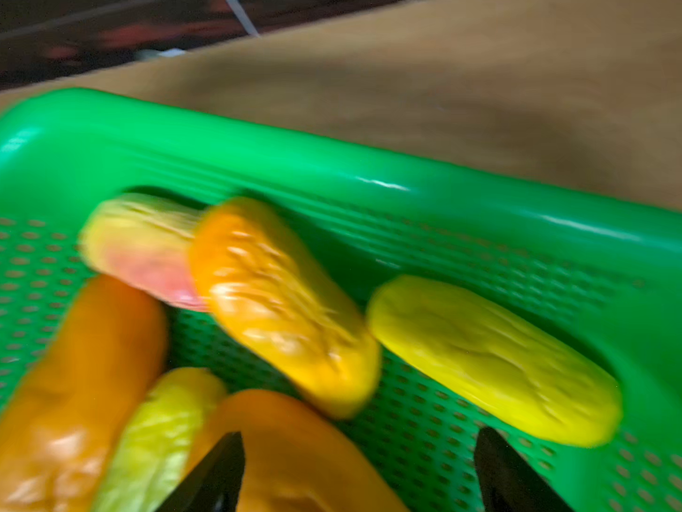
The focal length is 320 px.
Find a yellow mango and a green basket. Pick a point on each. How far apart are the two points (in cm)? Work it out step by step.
Yellow mango: at (463, 339), depth ≈ 14.0 cm
Green basket: at (666, 292), depth ≈ 11.2 cm
Gap in the image plane ≈ 6.6 cm
Depth gap = 14.0 - 11.2 = 2.8 cm
Total distance = sqrt(gap in the image plane^2 + depth gap^2) = sqrt(6.6^2 + 2.8^2) = 7.2 cm
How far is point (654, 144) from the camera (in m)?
0.180
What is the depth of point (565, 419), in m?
0.131
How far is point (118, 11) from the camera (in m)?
0.257
